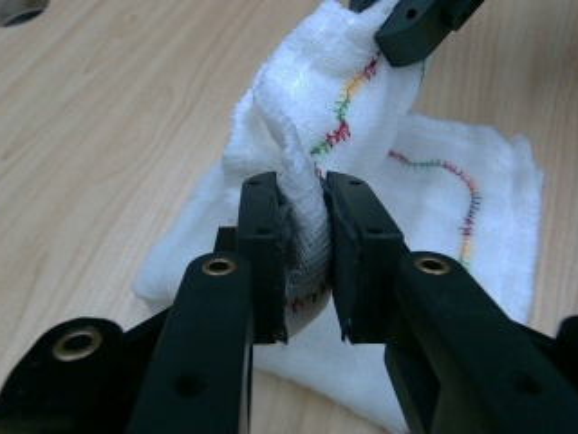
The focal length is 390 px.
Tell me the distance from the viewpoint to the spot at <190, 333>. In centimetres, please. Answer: about 5.8 centimetres
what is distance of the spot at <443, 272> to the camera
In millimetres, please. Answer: about 74 millimetres
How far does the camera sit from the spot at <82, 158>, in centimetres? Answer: about 21.3 centimetres
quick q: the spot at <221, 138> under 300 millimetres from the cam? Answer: yes
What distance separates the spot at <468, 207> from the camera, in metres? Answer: about 0.189 metres
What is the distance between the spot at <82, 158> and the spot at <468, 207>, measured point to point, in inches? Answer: about 8.0 inches
